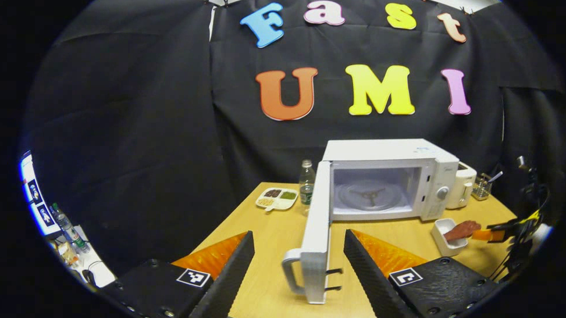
the spot at pixel [180, 49] range from camera (m):
0.635
the spot at pixel [212, 145] camera range (m):
0.894
the spot at pixel [363, 249] distance from viewpoint (m):
0.106
lens-to-spot at pixel [231, 107] distance (m):
0.888
the spot at pixel [439, 95] distance from viewpoint (m):
0.649
measured depth of the spot at pixel [426, 182] (m):
0.415
the spot at pixel [274, 214] camera distance (m):
0.634
